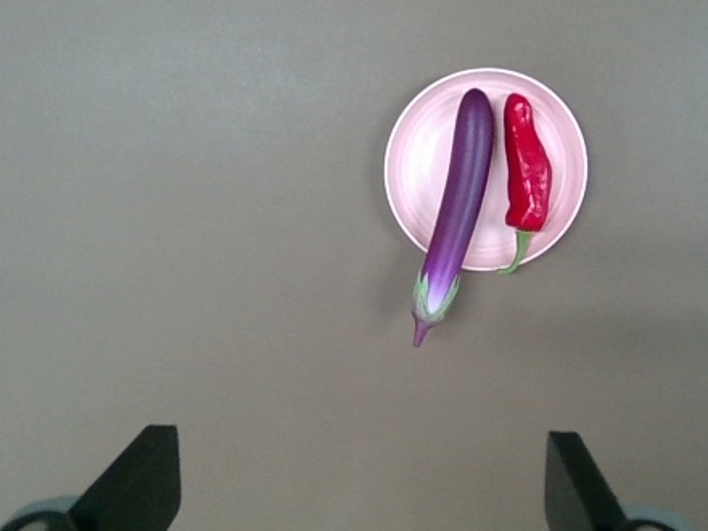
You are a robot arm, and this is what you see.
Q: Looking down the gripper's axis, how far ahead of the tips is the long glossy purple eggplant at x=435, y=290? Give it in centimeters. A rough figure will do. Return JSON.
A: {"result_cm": 41}
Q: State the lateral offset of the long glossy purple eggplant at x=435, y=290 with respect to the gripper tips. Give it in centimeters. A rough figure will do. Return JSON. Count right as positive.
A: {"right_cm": 4}
